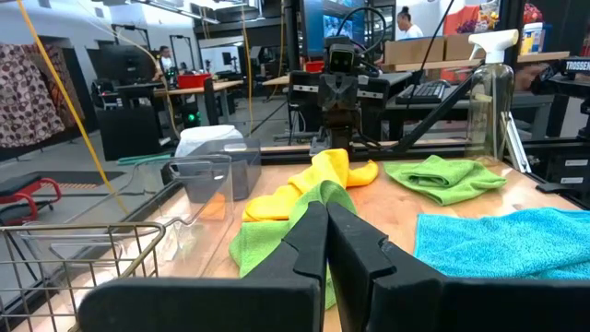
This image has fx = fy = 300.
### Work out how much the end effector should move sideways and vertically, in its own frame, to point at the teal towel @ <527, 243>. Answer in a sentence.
The sideways and vertical offset from the gripper's axis to the teal towel @ <527, 243> is 271 millimeters to the right and 154 millimeters down.

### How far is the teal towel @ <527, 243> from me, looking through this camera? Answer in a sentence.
The camera is 361 millimeters from the teal towel @ <527, 243>.

